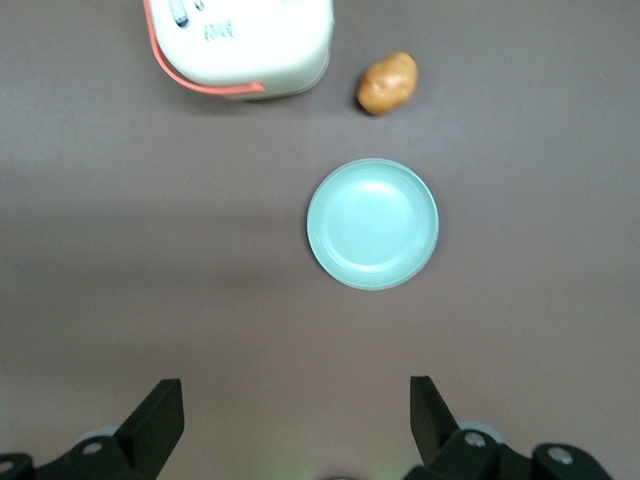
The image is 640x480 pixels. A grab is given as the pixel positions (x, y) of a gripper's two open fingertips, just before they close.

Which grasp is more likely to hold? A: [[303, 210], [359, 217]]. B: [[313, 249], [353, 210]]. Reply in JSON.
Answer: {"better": "A", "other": "finger_hits_object"}

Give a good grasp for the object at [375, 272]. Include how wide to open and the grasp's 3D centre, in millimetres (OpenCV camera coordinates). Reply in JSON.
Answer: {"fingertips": [[315, 261], [362, 231]], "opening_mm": 90, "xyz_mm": [22, 10, 619]}

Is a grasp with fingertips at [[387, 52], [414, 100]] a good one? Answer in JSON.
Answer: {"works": true}

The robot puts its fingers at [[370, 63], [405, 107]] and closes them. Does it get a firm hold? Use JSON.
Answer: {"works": true}

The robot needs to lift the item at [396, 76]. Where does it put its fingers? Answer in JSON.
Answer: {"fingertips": [[372, 59], [401, 113]]}

